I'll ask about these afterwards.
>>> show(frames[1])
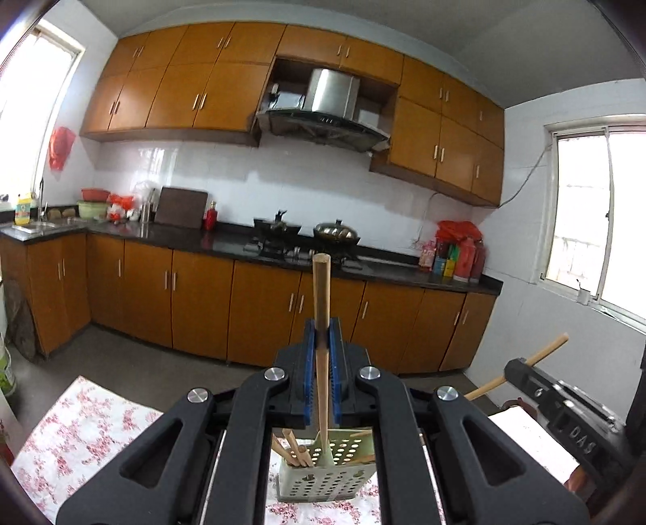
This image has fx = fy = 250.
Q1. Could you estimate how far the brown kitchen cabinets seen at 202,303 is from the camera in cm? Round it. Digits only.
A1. 130

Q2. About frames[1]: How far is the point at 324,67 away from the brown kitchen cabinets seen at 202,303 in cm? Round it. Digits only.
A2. 172

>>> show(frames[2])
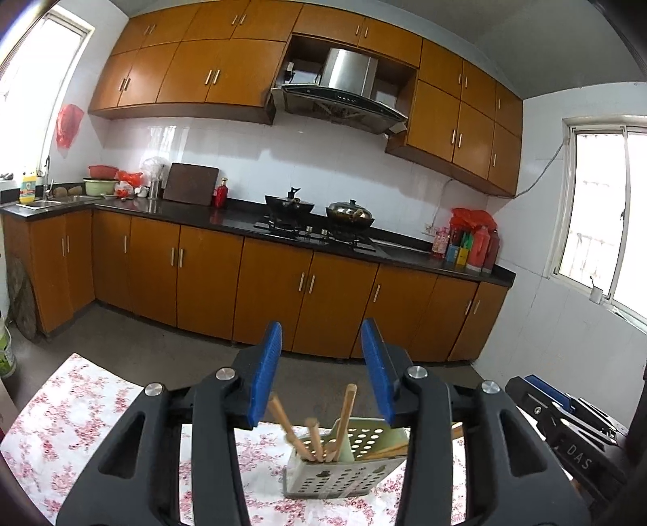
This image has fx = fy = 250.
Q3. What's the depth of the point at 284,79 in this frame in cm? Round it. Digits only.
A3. 142

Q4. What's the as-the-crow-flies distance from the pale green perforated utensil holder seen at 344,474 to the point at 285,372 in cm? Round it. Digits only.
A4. 123

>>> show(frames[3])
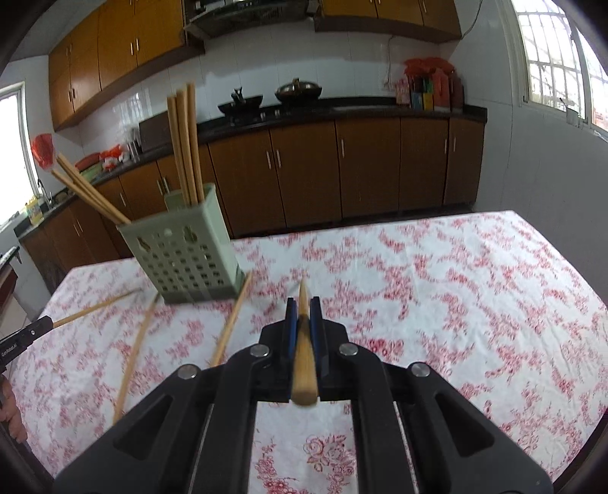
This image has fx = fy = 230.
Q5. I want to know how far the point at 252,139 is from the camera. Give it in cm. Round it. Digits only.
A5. 120

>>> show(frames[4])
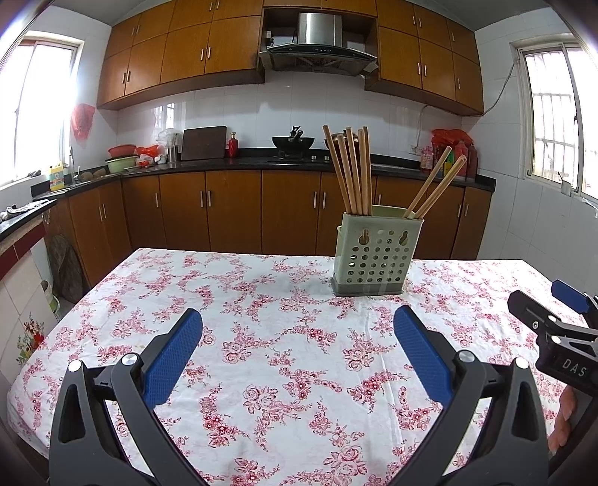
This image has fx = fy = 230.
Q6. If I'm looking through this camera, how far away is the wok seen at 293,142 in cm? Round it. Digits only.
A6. 145

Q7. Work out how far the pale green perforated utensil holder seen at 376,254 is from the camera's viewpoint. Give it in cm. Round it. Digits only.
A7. 34

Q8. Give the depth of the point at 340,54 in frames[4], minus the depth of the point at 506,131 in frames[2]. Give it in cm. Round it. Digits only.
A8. -21

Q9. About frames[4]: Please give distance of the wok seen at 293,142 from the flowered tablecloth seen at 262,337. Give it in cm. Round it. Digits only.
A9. 142

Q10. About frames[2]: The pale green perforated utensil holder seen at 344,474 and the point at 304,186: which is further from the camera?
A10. point at 304,186

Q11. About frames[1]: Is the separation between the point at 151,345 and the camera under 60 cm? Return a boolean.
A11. false

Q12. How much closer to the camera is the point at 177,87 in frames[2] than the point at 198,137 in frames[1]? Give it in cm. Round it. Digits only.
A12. 36

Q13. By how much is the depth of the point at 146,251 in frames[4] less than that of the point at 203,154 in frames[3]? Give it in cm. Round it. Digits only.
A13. 74

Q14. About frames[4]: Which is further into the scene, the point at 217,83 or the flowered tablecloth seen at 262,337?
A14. point at 217,83

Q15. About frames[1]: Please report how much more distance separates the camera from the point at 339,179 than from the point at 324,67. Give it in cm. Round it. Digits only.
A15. 49

